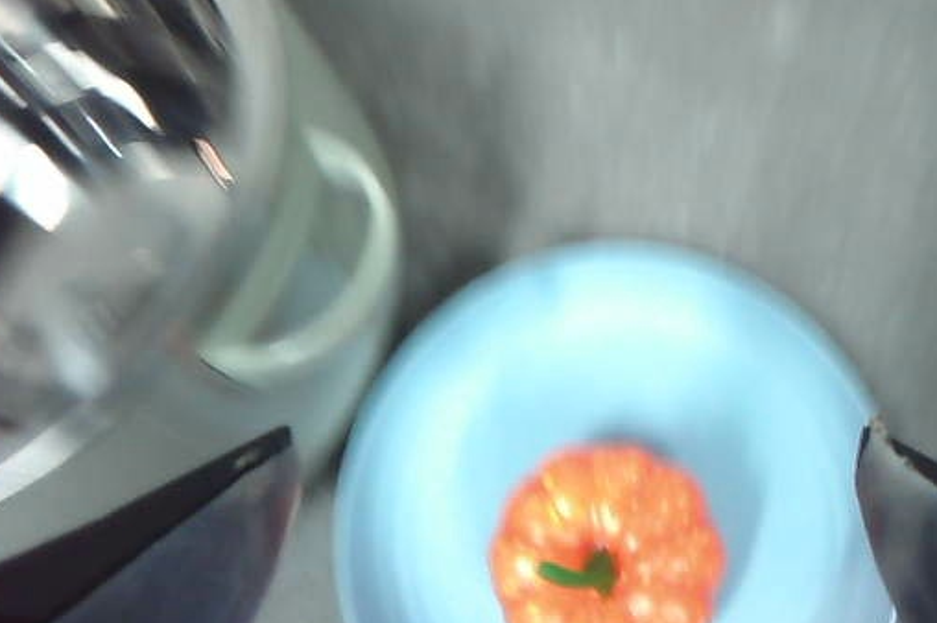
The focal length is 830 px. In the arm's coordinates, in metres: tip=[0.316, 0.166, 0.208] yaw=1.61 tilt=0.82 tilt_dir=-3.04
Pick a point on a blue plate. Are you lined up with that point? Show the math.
Blue plate: at (657, 345)
Going straight down, the gripper lands at: (604, 561)
Gap right in the image ≈ 0.020 m
Gap up in the image ≈ 0.088 m
Image right, in the arm's axes = (cos(yaw), sin(yaw)) = (cos(1.61), sin(1.61)) = (-0.039, 0.999)
Image up, in the arm's axes = (-sin(yaw), cos(yaw)) = (-0.999, -0.039)
Move = gap right × image right + gap up × image up = 0.020 × (-0.039, 0.999) + 0.088 × (-0.999, -0.039) = (-0.089, 0.017) m
Goal = tip + move = (0.316, 0.166) + (-0.089, 0.017) = (0.227, 0.183) m
Distance to move = √((-0.089)² + 0.017²) = 0.091 m
Lined up (within 0.02 m)? 0.091 ≥ 0.02, so no
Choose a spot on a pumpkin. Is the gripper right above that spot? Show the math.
Pumpkin: at (607, 550)
Going straight down, the gripper lands at: (604, 561)
Gap right in the image ≈ 0.001 m
Gap up in the image ≈ 0.003 m
Image right, in the arm's axes = (cos(yaw), sin(yaw)) = (cos(1.61), sin(1.61)) = (-0.039, 0.999)
Image up, in the arm's axes = (-sin(yaw), cos(yaw)) = (-0.999, -0.039)
Move = gap right × image right + gap up × image up = 0.001 × (-0.039, 0.999) + 0.003 × (-0.999, -0.039) = (-0.003, 0.001) m
Goal = tip + move = (0.316, 0.166) + (-0.003, 0.001) = (0.313, 0.167) m
Distance to move = √((-0.003)² + 0.001²) = 0.003 m
Lined up (within 0.02 m)? 0.003 < 0.02, so yes
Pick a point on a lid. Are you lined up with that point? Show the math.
Lid: at (128, 120)
Going straight down, the gripper lands at: (604, 561)
Gap right in the image ≈ -0.198 m
Gap up in the image ≈ 0.178 m
Image right, in the arm's axes = (cos(yaw), sin(yaw)) = (cos(1.61), sin(1.61)) = (-0.039, 0.999)
Image up, in the arm's axes = (-sin(yaw), cos(yaw)) = (-0.999, -0.039)
Move = gap right × image right + gap up × image up = -0.198 × (-0.039, 0.999) + 0.178 × (-0.999, -0.039) = (-0.170, -0.205) m
Goal = tip + move = (0.316, 0.166) + (-0.170, -0.205) = (0.146, -0.039) m
Distance to move = √((-0.170)² + (-0.205)²) = 0.266 m
Lined up (within 0.02 m)? 0.266 ≥ 0.02, so no
